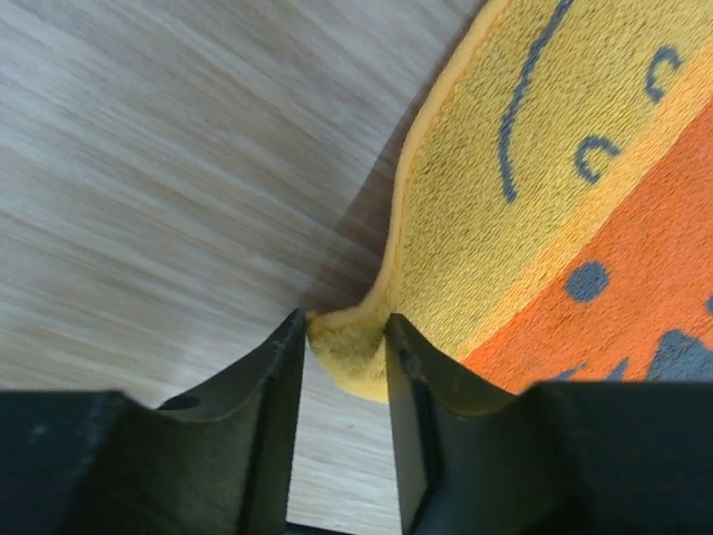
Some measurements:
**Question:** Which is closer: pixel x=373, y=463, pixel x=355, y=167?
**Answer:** Pixel x=355, y=167 sits closer.

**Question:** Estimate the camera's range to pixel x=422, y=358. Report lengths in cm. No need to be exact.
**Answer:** 10 centimetres or so.

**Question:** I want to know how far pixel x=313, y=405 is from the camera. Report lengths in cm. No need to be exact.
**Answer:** Roughly 17 centimetres.

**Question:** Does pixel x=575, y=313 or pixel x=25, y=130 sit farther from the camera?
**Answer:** Pixel x=575, y=313, it's more distant.

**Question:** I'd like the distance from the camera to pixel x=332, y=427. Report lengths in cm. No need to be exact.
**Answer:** 18 centimetres from the camera.

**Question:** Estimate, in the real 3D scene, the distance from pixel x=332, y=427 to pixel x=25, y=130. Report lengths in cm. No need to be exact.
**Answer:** It's about 14 centimetres.

